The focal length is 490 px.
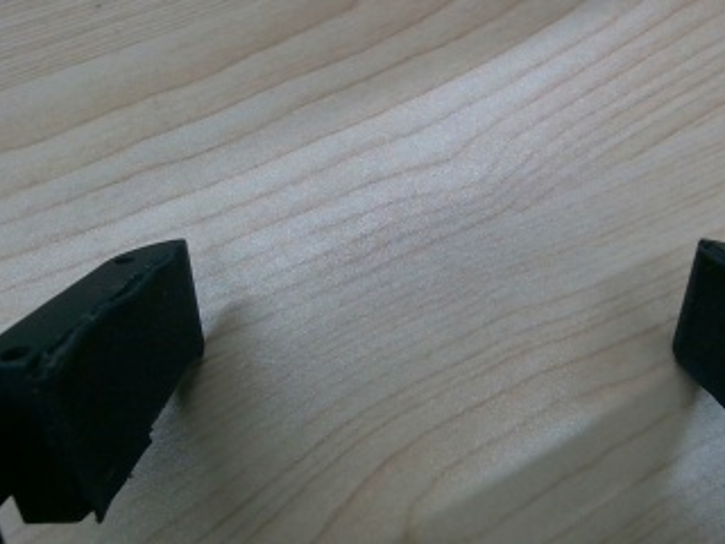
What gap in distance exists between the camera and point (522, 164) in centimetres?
11.2

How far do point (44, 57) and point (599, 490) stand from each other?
0.529ft

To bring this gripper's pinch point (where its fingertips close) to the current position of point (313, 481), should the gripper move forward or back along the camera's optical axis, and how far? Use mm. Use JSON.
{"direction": "back", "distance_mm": 20}

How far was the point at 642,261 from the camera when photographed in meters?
0.10

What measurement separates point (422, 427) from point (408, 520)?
0.053ft

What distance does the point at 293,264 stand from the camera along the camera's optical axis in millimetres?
106

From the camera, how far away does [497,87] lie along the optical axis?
4.73 inches

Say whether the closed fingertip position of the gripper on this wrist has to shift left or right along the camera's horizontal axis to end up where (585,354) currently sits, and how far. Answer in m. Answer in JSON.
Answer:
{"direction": "right", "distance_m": 0.026}

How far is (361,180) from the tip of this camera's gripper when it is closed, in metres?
0.03

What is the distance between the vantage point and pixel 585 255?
103mm

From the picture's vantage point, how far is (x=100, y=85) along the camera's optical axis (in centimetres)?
12.6

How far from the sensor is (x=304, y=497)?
0.09 metres

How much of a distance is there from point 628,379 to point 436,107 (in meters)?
0.07

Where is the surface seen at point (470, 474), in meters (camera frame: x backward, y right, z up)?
(-0.089, 0.020, -0.037)

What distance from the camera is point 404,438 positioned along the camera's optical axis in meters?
0.09

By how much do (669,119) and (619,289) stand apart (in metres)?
0.05

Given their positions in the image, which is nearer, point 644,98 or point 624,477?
point 624,477

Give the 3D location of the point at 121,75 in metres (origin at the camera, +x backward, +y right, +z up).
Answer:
(-0.127, -0.060, 0.049)

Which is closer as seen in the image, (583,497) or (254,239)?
(583,497)

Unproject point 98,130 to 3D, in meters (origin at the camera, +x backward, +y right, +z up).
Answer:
(-0.121, -0.062, 0.034)

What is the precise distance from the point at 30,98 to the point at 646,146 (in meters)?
0.15

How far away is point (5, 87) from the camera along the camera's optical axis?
12.8 centimetres

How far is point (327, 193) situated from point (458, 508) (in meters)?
0.07

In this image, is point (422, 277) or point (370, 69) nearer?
point (422, 277)

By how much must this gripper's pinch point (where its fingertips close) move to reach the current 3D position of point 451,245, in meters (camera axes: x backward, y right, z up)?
(0.005, 0.000, 0.008)
